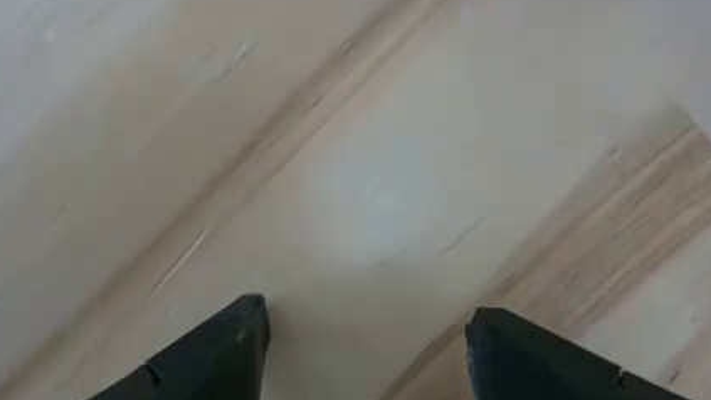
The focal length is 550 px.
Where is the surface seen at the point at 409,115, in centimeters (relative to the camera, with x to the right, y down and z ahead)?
(1.1, -1.8, 11.8)

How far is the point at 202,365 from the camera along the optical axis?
7.1cm

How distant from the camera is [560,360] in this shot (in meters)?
0.079

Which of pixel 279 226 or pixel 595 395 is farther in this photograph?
pixel 279 226

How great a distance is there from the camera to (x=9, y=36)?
0.338ft

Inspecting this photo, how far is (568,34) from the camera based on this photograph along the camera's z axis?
126 mm

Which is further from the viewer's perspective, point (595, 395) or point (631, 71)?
point (631, 71)

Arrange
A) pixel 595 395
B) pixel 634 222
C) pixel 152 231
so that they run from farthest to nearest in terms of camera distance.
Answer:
pixel 634 222 > pixel 152 231 > pixel 595 395

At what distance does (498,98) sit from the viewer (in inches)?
4.82

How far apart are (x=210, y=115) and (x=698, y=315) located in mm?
119

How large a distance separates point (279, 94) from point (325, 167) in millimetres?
18

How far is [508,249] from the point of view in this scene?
121mm

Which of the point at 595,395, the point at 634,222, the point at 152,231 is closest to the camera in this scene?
the point at 595,395

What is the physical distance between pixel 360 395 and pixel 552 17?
93 mm

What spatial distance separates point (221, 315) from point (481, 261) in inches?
2.28

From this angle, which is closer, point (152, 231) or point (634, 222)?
point (152, 231)

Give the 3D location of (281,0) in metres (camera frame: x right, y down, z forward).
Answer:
(-0.016, -0.041, 0.114)

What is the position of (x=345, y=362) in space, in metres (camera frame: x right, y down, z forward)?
(-0.002, 0.034, 0.113)

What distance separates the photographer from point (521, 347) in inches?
3.31

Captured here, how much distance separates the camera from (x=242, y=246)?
11.0 cm

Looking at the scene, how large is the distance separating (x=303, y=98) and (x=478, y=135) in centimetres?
3.9

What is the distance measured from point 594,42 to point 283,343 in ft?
0.314

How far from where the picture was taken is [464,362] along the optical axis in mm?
118
